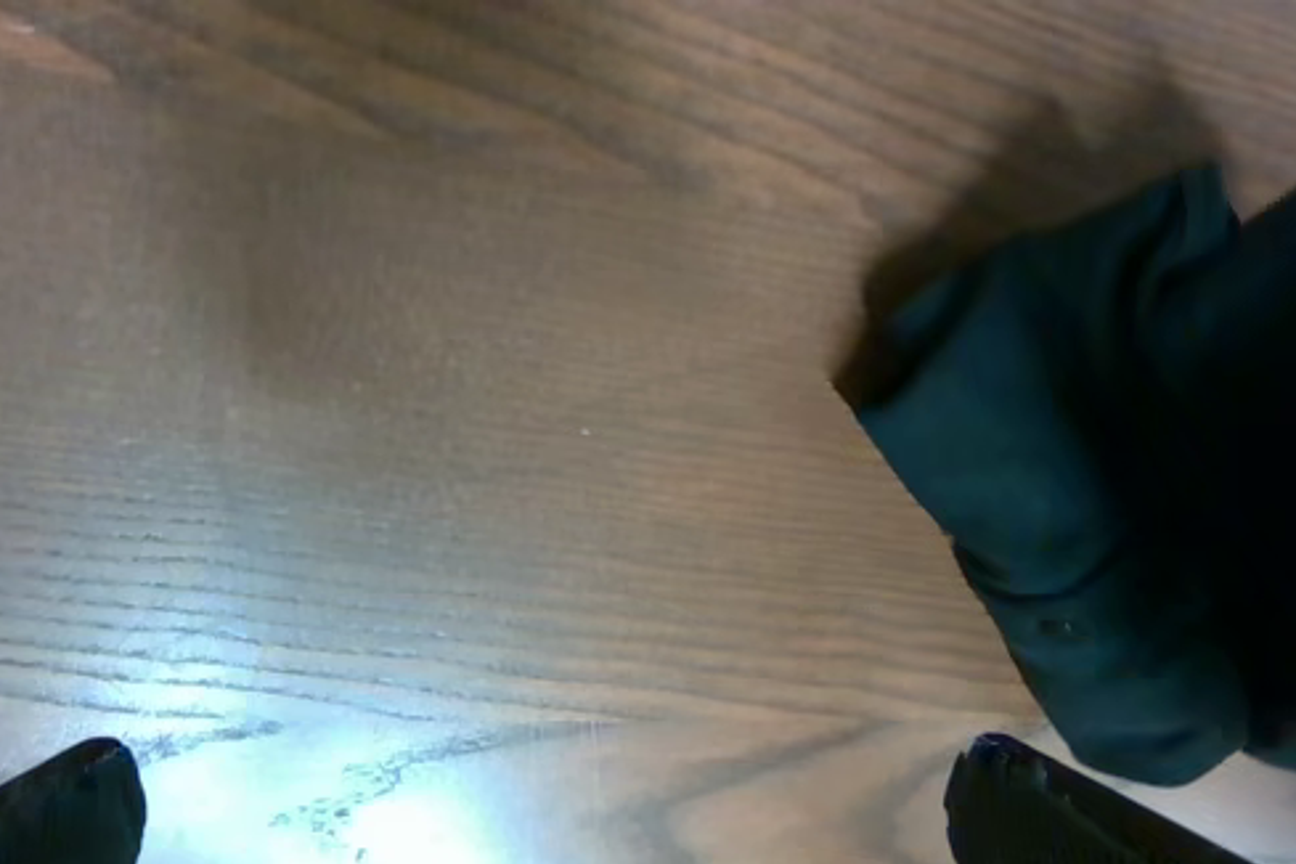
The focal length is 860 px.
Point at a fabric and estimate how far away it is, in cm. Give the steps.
Location: (1135, 356)
Edges: (1123, 202), (1123, 775)
Size in pixels = 775 - 202 = 573 px
Real size: about 20.8 cm
Distance from the camera = focal length * real size / size in pixels = 860 * 20.8 / 573 = 31.2 cm
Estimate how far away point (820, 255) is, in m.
0.301
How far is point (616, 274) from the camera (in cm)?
28.1
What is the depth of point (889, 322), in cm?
30.6
